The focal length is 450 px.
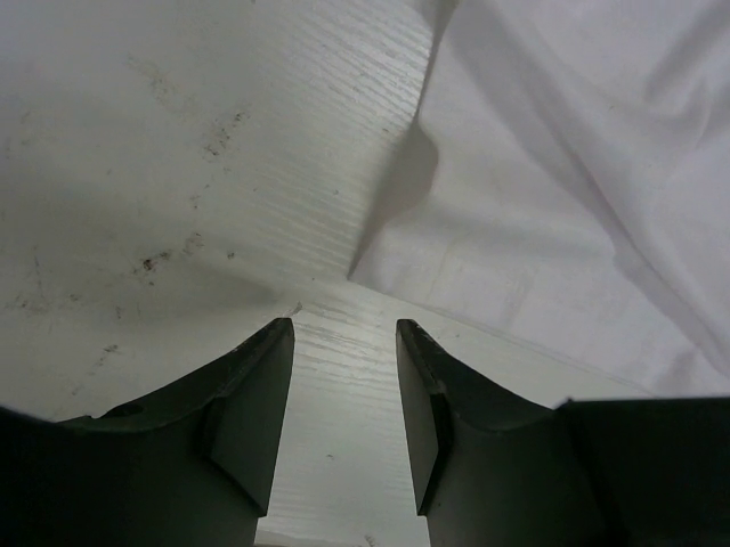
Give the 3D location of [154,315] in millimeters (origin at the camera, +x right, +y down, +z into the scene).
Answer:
(-70, 12, 153)

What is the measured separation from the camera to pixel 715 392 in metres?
0.261

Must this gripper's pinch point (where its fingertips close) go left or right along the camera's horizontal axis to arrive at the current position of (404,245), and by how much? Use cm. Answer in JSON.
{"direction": "right", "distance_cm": 2.3}

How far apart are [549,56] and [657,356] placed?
0.174 m

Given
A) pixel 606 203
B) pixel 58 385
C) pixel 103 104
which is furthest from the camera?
pixel 606 203

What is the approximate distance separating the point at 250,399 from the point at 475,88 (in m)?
0.128

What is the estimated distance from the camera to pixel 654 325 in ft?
0.736

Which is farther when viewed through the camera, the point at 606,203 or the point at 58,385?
the point at 606,203

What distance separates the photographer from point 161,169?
138mm

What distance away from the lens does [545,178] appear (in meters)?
0.177

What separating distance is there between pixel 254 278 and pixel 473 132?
0.314 ft

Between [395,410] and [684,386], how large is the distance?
0.178m

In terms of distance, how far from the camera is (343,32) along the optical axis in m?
0.139

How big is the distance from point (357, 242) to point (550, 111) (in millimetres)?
84

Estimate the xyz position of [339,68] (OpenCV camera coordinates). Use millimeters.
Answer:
(-6, -68, 143)

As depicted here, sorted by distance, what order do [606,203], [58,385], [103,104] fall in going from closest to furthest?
[103,104]
[58,385]
[606,203]

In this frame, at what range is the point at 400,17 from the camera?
14.2cm

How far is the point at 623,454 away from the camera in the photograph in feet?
0.104

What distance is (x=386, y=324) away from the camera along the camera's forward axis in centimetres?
18.0

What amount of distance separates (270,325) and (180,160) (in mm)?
59

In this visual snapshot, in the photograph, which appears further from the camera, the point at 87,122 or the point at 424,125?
the point at 424,125

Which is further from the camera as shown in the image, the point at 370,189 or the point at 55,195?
the point at 370,189

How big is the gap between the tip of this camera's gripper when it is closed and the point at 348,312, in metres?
0.025

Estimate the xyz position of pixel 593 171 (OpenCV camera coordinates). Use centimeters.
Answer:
(8.9, -4.1, 16.6)

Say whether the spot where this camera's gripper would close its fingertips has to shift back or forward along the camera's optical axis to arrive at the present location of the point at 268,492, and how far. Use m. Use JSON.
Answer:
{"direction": "back", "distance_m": 0.026}

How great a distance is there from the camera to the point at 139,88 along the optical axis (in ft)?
0.423

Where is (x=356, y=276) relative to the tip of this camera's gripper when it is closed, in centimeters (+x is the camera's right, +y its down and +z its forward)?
(0.5, -1.8, 2.0)
